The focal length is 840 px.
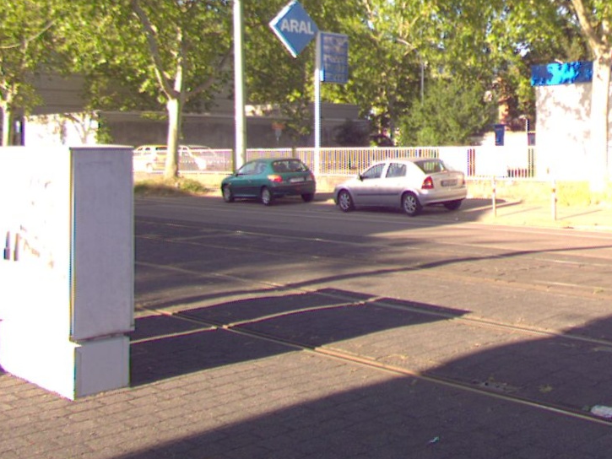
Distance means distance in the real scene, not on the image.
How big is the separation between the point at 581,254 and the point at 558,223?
708 centimetres

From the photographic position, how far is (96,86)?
74148 mm

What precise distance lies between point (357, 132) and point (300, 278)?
4690 centimetres

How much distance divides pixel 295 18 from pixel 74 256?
27.0 metres

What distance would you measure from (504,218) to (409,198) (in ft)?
9.06

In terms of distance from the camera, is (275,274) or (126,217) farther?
(275,274)

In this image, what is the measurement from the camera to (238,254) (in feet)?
39.7

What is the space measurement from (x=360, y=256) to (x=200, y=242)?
3.60 metres

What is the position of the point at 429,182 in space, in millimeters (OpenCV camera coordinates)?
(3050, -1103, 20889)

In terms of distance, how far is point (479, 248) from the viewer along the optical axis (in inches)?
468

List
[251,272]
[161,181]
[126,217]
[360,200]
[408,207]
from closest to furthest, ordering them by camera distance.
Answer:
[126,217], [251,272], [408,207], [360,200], [161,181]

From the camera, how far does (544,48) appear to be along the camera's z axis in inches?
2338

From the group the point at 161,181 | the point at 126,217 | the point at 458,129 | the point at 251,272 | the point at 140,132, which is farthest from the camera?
the point at 140,132

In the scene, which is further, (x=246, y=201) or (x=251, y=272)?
(x=246, y=201)

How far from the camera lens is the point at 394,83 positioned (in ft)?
190

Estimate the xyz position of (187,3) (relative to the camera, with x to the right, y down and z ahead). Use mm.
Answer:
(-4594, -8713, 34384)

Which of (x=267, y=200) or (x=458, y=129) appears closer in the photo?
(x=267, y=200)

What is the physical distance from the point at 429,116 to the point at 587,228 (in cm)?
1677

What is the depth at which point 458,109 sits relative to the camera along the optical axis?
1246 inches

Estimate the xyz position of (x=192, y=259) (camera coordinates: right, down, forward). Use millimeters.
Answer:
(-1404, 356, 11545)

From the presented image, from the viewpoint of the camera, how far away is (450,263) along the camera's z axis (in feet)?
33.0

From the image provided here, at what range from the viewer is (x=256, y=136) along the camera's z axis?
5401 cm

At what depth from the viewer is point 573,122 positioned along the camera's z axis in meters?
26.6
